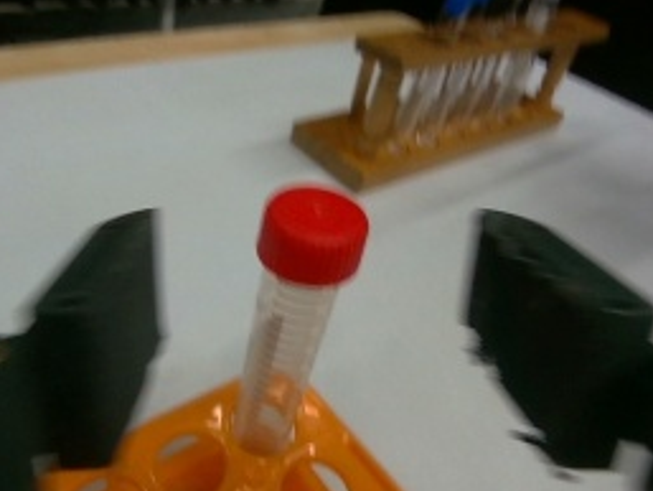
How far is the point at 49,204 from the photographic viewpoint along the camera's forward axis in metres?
0.262

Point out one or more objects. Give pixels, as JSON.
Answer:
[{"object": "red-capped clear plastic tube", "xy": [301, 309]}]

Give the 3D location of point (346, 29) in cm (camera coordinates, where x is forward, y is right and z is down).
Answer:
(62.7, 2.2, -24.6)

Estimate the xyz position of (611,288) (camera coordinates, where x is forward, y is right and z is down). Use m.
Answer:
(0.078, 0.037, 0.006)

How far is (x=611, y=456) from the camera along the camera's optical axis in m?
0.080

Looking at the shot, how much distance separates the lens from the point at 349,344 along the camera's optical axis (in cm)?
24.3

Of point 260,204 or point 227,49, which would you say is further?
point 227,49

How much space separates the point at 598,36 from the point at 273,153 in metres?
0.264

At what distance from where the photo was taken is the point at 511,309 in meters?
0.089

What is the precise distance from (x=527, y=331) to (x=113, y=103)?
33.6 centimetres

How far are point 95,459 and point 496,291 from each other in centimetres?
6.7

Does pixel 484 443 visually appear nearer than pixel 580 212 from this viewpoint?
Yes

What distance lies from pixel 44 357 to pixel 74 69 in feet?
1.358

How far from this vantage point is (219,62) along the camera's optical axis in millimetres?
440

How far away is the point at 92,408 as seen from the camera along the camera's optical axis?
71mm

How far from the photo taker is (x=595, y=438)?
7.8cm

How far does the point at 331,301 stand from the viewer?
0.375 ft

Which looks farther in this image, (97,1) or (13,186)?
(97,1)
